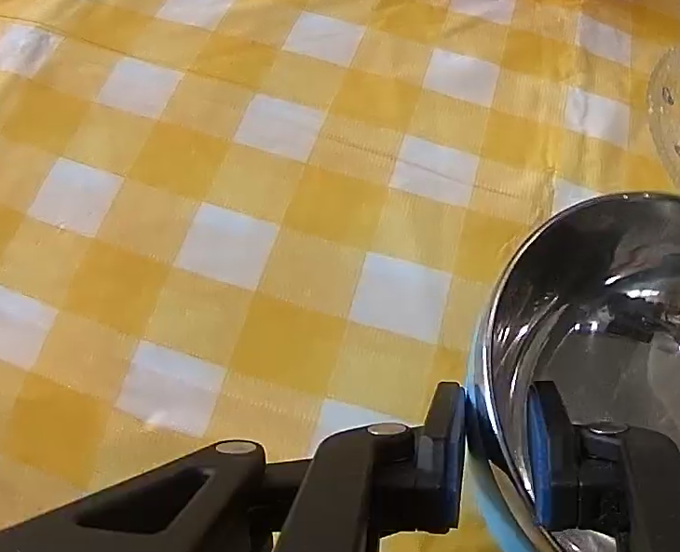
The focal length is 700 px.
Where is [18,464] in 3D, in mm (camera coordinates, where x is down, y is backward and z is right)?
(58, -197, -104)

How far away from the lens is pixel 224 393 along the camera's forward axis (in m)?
0.215

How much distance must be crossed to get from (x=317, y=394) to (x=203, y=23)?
0.172 metres

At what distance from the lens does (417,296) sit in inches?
9.28

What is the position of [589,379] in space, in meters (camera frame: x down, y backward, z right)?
(0.028, -0.176, 0.065)

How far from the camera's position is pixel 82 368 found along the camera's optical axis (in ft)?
0.702

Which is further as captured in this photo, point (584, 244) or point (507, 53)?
point (507, 53)

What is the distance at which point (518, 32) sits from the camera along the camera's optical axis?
1.001 feet

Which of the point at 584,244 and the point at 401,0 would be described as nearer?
the point at 584,244

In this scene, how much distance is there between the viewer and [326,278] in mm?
236

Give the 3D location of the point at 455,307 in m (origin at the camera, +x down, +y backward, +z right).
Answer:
(0.011, -0.235, 0.039)

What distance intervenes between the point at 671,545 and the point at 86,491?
17.6 cm

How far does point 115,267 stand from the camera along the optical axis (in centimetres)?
23.2

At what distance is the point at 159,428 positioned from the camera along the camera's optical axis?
208mm

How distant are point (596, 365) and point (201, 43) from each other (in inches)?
8.19

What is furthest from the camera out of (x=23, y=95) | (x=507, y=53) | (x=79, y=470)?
(x=507, y=53)

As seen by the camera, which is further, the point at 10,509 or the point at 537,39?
the point at 537,39

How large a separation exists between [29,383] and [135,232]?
0.213 feet

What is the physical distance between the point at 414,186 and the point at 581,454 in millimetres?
167

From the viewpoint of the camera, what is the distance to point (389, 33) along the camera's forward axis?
0.970 feet

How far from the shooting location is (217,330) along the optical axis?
0.224 m

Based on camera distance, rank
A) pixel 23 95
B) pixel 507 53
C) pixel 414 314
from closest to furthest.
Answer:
1. pixel 414 314
2. pixel 23 95
3. pixel 507 53

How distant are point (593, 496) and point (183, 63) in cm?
24.1
